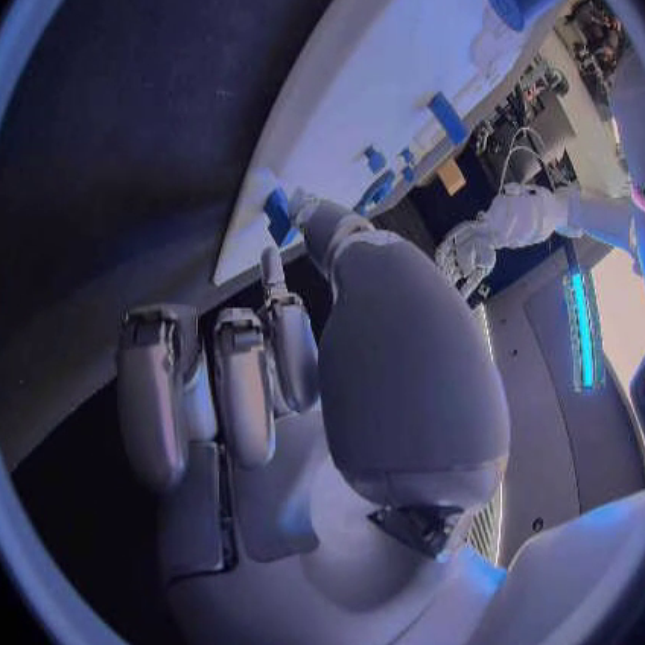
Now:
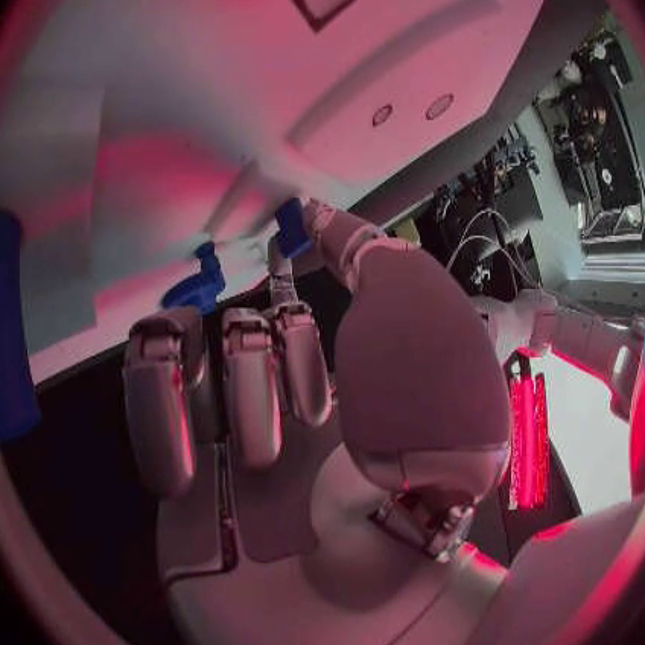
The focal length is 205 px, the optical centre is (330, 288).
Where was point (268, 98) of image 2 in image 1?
[456, 91]
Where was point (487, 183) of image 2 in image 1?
[518, 109]
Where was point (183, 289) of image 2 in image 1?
[380, 182]
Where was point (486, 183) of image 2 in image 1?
[517, 109]
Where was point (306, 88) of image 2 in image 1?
[462, 87]
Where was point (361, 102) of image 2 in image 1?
[473, 89]
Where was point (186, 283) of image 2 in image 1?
[381, 179]
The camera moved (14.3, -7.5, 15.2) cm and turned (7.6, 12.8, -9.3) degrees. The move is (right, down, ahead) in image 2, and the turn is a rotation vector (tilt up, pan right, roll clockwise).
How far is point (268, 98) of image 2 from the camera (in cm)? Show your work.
Match in image 1: (456, 91)
Lens distortion: too large to triangulate
Depth: about 5.7 cm
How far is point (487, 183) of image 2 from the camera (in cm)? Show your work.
Match in image 1: (518, 109)
Lens distortion: too large to triangulate
Depth: about 50.6 cm
